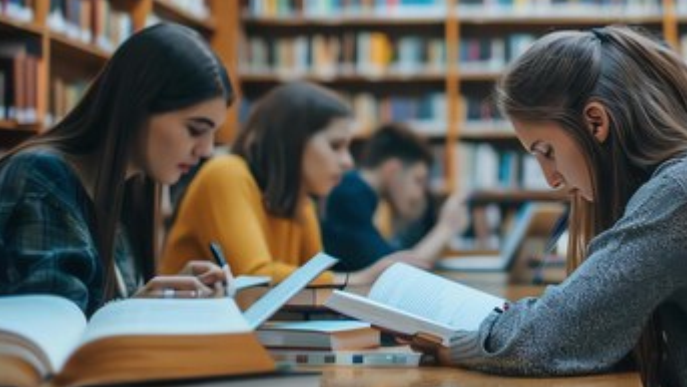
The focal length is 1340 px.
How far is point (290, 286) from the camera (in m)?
1.454
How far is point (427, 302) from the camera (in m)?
1.708
